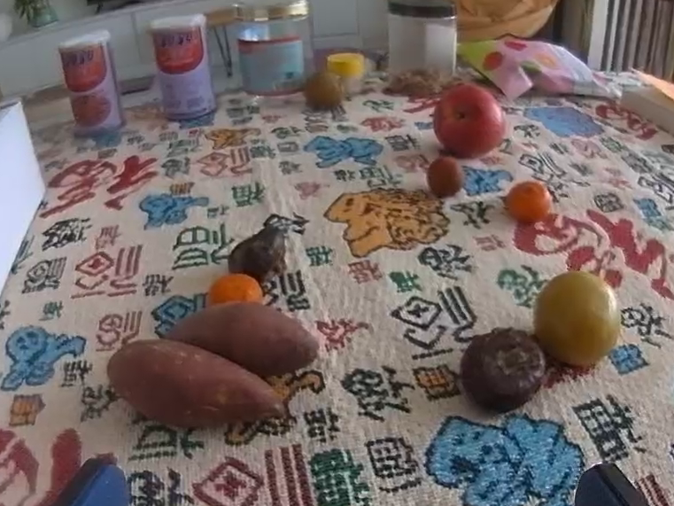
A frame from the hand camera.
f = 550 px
[request] Would it be wrong to say the dark brown wrinkled fruit at pixel 504,365 is in the right half of the picture?
[A] yes
[B] no
[reply] [B]
[request] If I pad the canvas so the dark brown wrinkled fruit at pixel 504,365 ends up centred, which side needs the extra padding, left or right?
[A] right
[B] left
[reply] [A]
[request] Dragging both straight at the camera, does the red apple at pixel 469,125 reach it before the dark brown wrinkled fruit at pixel 504,365?
[A] no
[B] yes
[reply] [A]
[request] Does the red apple at pixel 469,125 fall short of being as close to the camera as the dark brown wrinkled fruit at pixel 504,365?
[A] yes
[B] no
[reply] [A]
